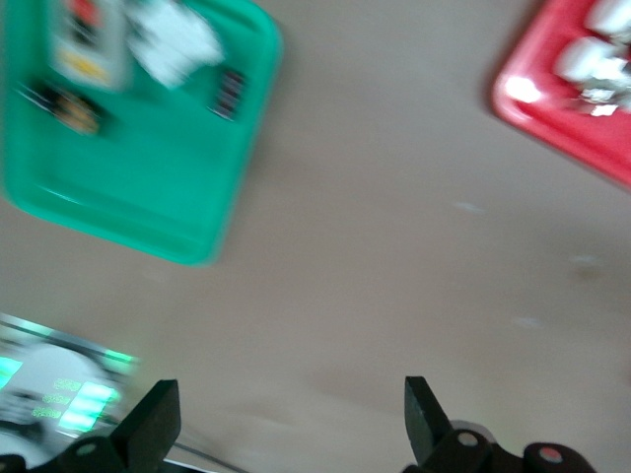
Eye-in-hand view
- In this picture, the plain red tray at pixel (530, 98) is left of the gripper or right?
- right
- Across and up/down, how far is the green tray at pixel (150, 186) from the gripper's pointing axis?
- 212 mm left, then 104 mm up
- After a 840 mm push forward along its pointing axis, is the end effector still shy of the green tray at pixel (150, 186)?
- no
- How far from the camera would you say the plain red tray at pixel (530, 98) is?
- 439 mm
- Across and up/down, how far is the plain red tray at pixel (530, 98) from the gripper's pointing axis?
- 256 mm right, then 203 mm up
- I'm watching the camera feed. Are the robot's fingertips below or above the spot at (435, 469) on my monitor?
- above
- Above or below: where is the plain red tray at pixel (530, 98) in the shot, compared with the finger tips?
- above
